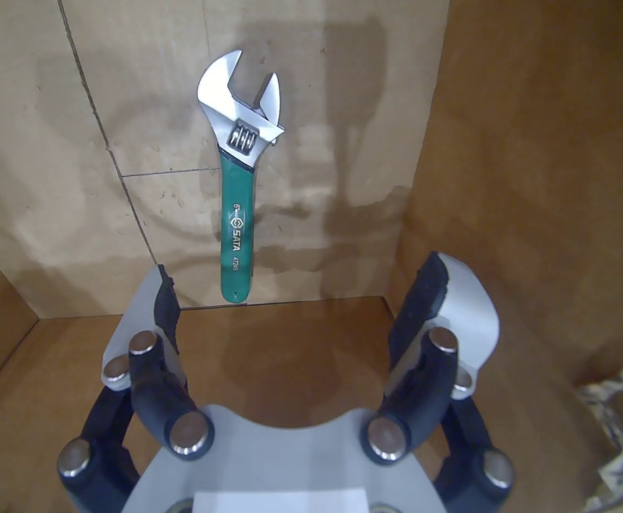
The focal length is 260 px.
Q: Compare the surface at <437, 202> with the surface at <274, 14>: which one is closer to the camera?
A: surface at <274, 14>
Q: Checking: how far is the green-handled adjustable wrench @ <242, 181> from my camera right now? Give it in inches. Number only.
A: 5.7
Q: Find the distance between the surface at <195, 276> and the camera. Give it in inches. Number only.
A: 7.3
Q: Please tell me the depth of the surface at <182, 344> as seen from the camera. Give it in inches. Number only.
A: 7.1
